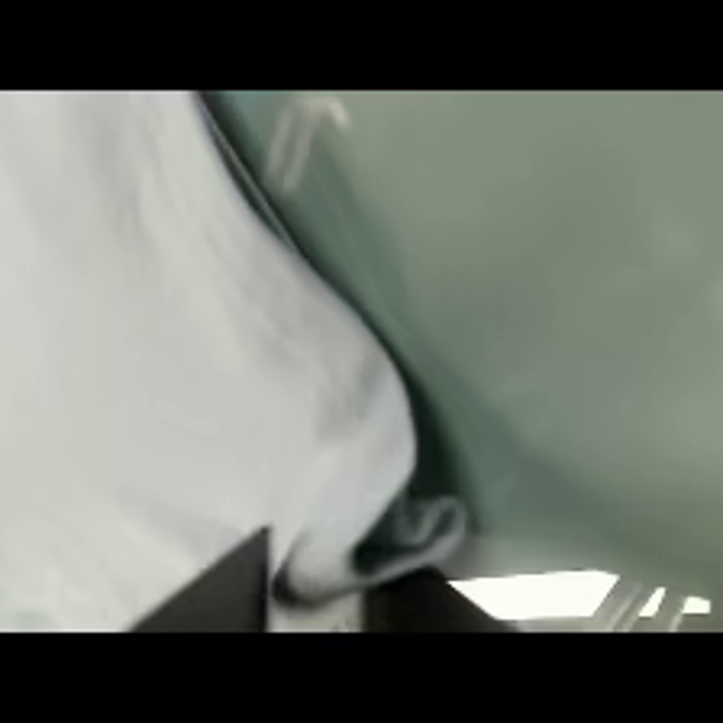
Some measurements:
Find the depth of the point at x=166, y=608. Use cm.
13.9 centimeters
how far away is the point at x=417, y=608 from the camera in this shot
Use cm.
14.1 centimeters
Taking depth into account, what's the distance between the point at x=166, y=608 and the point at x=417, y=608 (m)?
0.048 meters
